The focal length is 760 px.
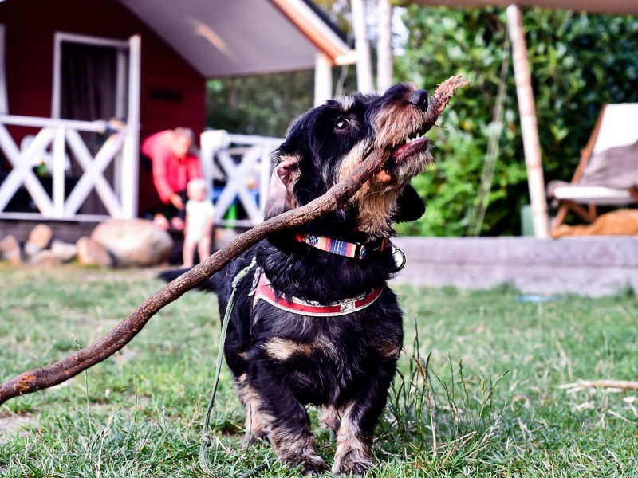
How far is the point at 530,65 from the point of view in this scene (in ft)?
34.9

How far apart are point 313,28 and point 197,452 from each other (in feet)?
35.9

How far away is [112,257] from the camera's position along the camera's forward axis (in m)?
11.6

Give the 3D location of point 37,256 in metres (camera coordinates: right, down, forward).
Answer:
(-4.19, 0.27, 11.28)

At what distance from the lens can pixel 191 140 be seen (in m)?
12.7

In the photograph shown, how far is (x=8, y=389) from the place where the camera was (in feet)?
8.39

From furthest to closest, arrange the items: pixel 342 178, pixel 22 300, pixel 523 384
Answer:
pixel 22 300
pixel 523 384
pixel 342 178

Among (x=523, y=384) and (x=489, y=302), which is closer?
(x=523, y=384)

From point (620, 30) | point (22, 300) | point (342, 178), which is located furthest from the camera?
point (620, 30)

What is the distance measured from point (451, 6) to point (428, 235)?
3.89 metres

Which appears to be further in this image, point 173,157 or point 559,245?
point 173,157

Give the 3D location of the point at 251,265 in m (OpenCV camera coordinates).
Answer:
(-0.29, 0.11, 3.25)

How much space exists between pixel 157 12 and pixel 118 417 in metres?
12.1

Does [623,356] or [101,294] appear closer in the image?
[623,356]

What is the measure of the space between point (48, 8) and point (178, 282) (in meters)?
12.7

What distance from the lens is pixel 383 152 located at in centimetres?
270

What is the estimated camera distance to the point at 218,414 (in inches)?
141

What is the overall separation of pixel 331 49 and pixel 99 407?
1032cm

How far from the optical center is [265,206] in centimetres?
293

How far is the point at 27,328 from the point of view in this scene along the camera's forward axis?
19.1ft

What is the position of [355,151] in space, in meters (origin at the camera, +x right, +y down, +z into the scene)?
(0.14, -0.34, 2.94)

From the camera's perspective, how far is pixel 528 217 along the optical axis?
34.9 feet

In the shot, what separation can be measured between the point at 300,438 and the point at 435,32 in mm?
9100
